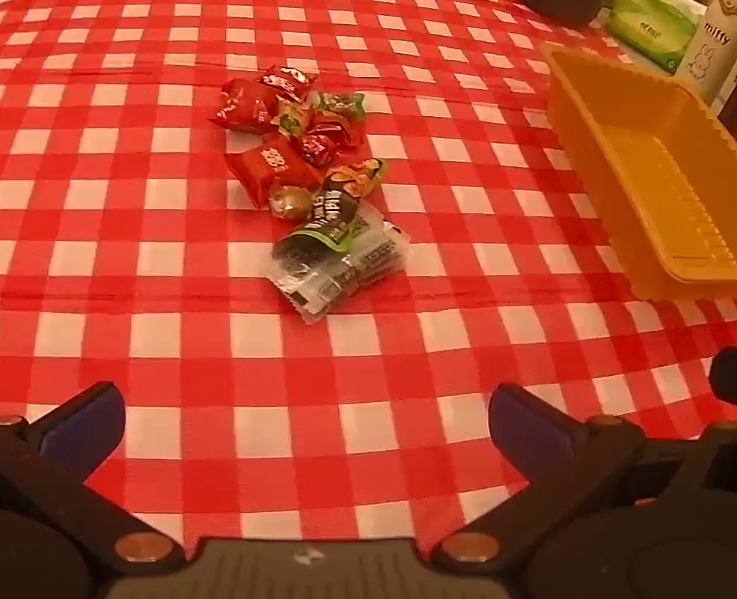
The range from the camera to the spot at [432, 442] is 29.4 centimeters.
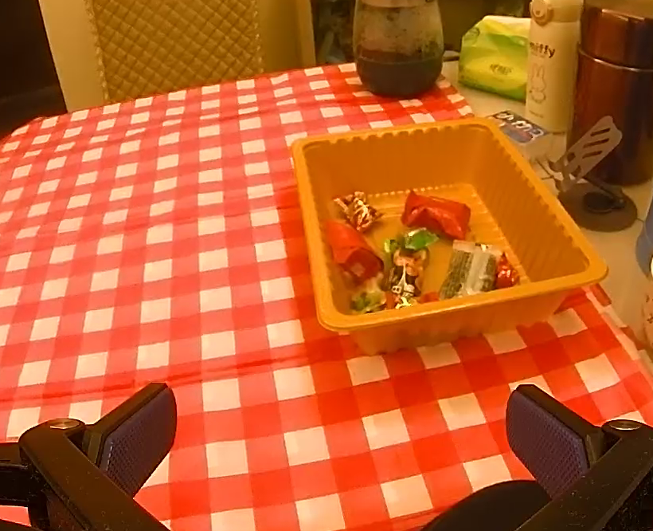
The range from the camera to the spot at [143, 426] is 11.0 centimeters.
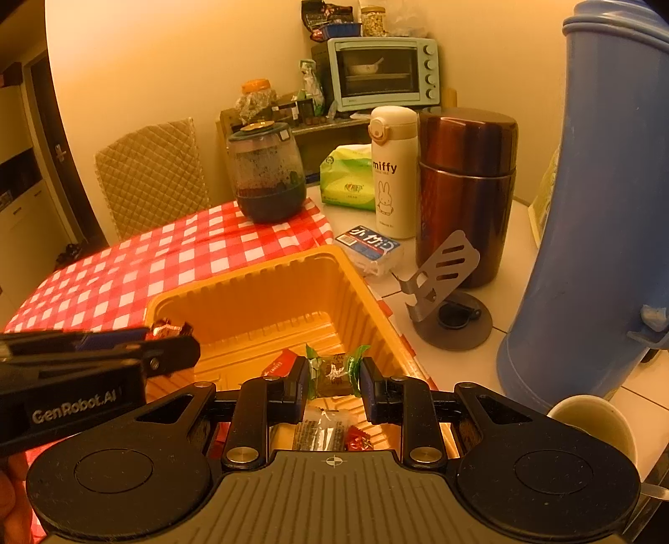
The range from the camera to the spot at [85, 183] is 106.9 centimeters.
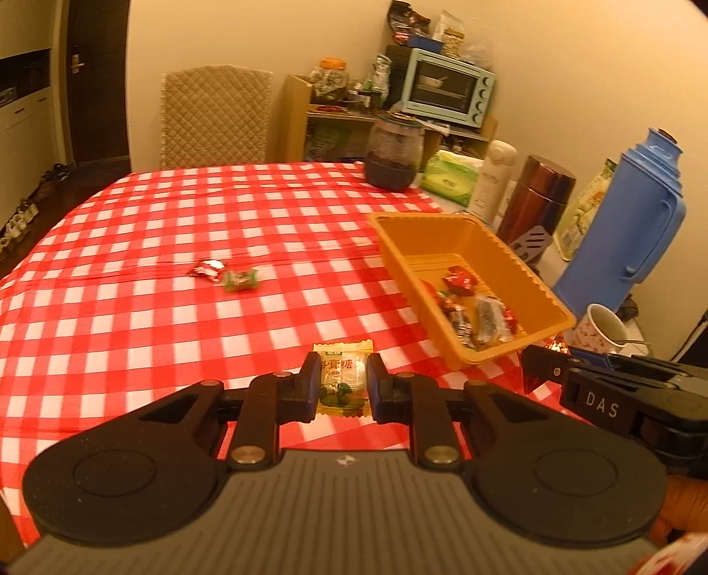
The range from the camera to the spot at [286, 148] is 132.9 centimeters.
